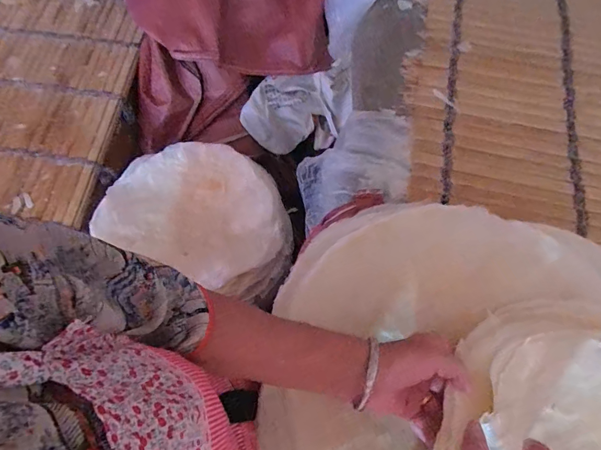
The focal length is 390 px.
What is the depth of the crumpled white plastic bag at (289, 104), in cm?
94.5
